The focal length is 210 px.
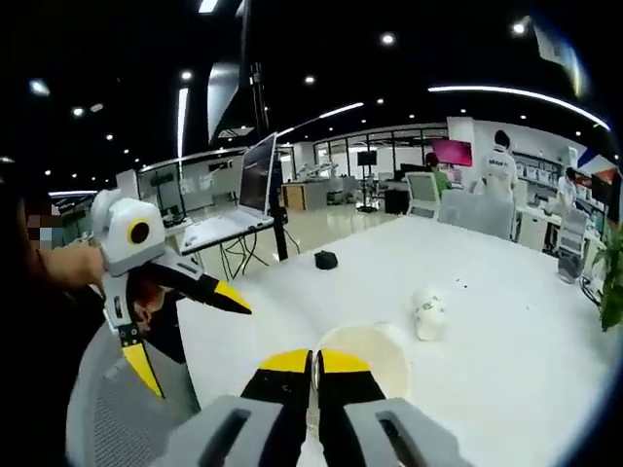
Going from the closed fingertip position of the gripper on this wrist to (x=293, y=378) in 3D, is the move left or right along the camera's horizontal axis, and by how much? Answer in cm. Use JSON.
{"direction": "left", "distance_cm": 1.9}

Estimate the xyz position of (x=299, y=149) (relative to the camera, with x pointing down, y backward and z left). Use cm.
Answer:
(-278.8, -520.9, 36.0)

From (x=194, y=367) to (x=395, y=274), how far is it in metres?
0.521

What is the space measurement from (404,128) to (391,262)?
5436mm

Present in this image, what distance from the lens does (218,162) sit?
488.5 centimetres

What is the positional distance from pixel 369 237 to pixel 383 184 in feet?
13.587

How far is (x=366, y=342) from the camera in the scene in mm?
129

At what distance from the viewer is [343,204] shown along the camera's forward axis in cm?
519.3

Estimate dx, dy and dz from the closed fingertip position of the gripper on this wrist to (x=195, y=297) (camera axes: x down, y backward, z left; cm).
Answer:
(-0.2, -7.4, 14.4)

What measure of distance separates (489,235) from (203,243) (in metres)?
1.180

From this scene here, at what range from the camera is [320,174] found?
5.137 m

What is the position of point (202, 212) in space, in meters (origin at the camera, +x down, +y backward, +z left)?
(-0.944, -4.621, 2.765)

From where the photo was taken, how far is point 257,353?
316 millimetres

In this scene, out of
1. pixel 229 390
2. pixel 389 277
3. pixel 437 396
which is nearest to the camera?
pixel 437 396

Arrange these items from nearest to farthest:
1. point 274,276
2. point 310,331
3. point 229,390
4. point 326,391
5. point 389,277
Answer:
point 326,391, point 229,390, point 310,331, point 389,277, point 274,276

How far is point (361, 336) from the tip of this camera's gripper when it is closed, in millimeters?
23

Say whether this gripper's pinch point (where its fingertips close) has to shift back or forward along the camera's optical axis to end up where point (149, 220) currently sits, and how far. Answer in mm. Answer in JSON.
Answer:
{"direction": "forward", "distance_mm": 25}

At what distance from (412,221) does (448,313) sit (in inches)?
30.07

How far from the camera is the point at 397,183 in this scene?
3.969 m

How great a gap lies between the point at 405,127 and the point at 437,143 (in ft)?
9.511

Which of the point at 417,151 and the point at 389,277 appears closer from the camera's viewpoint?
the point at 389,277

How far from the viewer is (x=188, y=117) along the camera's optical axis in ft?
9.695

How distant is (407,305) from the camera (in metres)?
0.398

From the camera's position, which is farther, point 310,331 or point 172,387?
point 310,331

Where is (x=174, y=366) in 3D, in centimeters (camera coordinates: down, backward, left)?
(20.3, -25.5, 23.9)

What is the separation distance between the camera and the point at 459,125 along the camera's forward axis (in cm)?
309.9

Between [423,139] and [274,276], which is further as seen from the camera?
[423,139]
